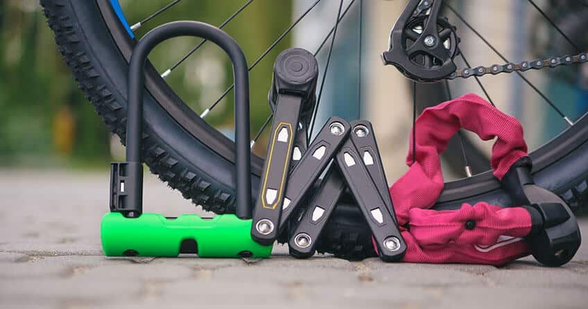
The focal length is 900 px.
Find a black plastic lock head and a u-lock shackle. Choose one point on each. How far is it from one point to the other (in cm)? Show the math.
Black plastic lock head: at (295, 77), depth ≈ 94.4 cm
U-lock shackle: at (138, 109), depth ≈ 93.1 cm
Gap in the image plane ≈ 16.6 cm
Depth gap = 94.4 − 93.1 = 1.3 cm
Distance = √(gap in the image plane² + depth gap²) = √(16.6² + 1.3²) = 16.7 cm
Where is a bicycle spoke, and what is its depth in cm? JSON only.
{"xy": [507, 62], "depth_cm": 104.8}
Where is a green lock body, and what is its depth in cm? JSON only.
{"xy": [177, 232], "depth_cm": 89.6}
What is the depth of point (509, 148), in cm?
97.0
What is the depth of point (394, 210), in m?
0.920
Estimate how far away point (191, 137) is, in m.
0.985
